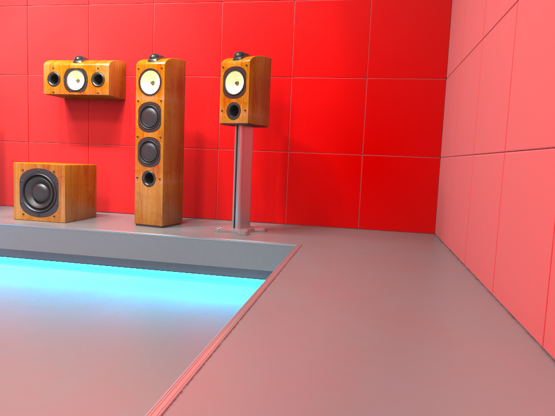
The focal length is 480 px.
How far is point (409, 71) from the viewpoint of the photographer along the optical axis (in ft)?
10.2

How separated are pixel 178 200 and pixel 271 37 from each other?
126 cm

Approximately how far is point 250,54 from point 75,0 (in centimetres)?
137

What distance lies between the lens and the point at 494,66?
1859mm

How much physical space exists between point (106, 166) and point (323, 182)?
1.61m

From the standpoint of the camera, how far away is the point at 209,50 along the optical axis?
3.33 metres

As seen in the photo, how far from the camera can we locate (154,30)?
3387 millimetres

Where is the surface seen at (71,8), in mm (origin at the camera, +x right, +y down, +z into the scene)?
(-1496, -1449, 3487)

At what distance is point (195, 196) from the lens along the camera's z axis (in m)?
3.44

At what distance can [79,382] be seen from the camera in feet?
4.76

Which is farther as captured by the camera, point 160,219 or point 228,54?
point 228,54

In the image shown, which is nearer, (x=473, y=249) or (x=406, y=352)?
(x=406, y=352)

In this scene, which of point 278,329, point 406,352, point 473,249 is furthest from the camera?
point 473,249

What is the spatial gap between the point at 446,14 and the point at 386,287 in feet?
6.85

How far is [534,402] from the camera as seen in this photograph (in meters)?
0.92

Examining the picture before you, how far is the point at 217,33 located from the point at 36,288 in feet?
6.57

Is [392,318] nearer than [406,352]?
No

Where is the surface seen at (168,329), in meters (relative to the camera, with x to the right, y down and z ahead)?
(-0.44, 0.49, 1.92)

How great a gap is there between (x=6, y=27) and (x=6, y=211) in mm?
1396

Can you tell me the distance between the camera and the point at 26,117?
3637 millimetres

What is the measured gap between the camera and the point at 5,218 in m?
3.06

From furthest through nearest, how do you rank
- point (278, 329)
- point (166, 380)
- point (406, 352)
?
point (166, 380), point (278, 329), point (406, 352)

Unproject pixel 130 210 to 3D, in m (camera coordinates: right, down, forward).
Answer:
(-1.09, 0.02, 3.55)
